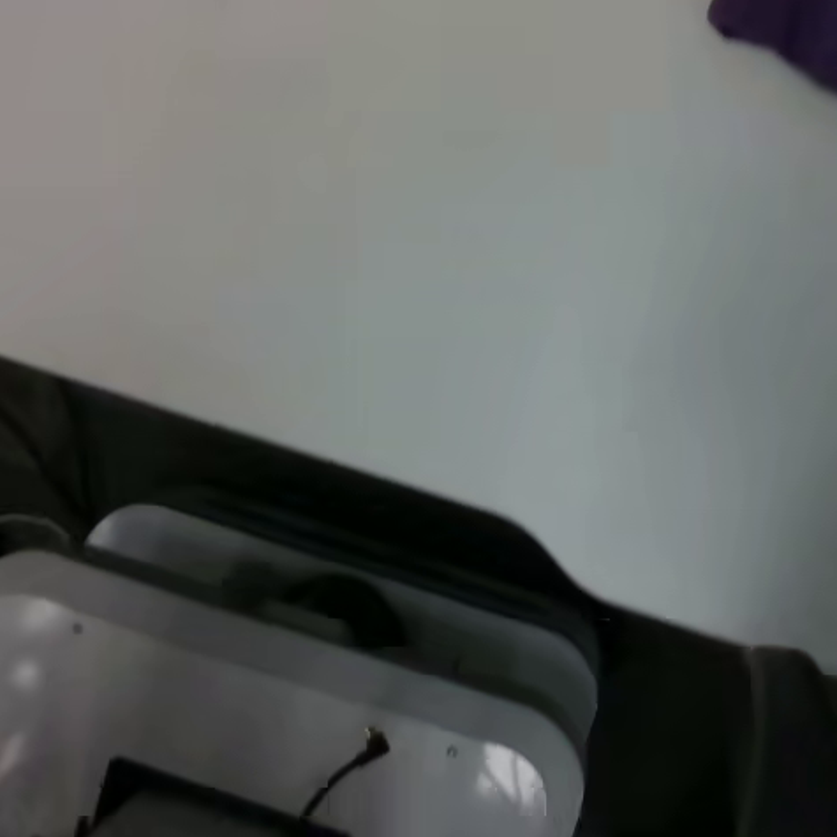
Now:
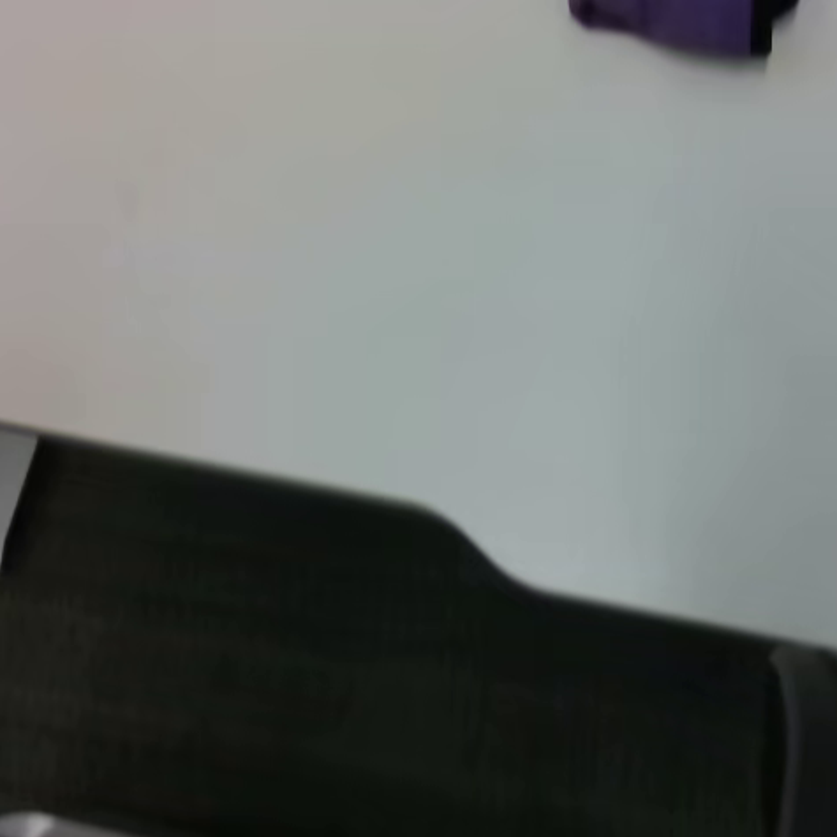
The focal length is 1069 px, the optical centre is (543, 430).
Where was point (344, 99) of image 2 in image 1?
[455, 100]
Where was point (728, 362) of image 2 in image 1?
[814, 441]
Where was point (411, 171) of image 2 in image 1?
[520, 196]
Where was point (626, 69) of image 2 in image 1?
[765, 96]
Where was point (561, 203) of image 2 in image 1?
[672, 250]
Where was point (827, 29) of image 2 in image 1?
out of view
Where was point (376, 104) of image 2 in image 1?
[489, 111]
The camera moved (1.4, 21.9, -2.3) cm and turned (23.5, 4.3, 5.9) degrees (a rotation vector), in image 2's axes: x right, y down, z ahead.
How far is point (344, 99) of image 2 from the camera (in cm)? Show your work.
Match in image 1: (455, 100)
Lens distortion: small
With the camera's turn undone = (455, 100) rotated by (-23.5, -4.3, -5.9) degrees = (367, 562)
Disparity in y = 562 - 99 = 463 px
Pixels from centre = 562 - 430 = 132 px
Depth = (focal length * move down - pixels from centre * move ahead) / disparity = (1069 * 21.9 - 132 * (-2.3)) / 463 = (23411.1 - (-303.6)) / 463 = 23714.7 / 463 = 51.2 cm
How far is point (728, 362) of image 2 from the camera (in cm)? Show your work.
Match in image 1: (814, 441)
Lens distortion: small
With the camera's turn undone = (814, 441) rotated by (-23.5, -4.3, -5.9) degrees = (773, 876)
Disparity in y = 876 - 362 = 514 px
Pixels from centre = 876 - 430 = 446 px
Depth = (focal length * move down - pixels from centre * move ahead) / disparity = (1069 * 21.9 - 446 * (-2.3)) / 514 = (23411.1 - (-1025.8)) / 514 = 24436.9 / 514 = 47.5 cm
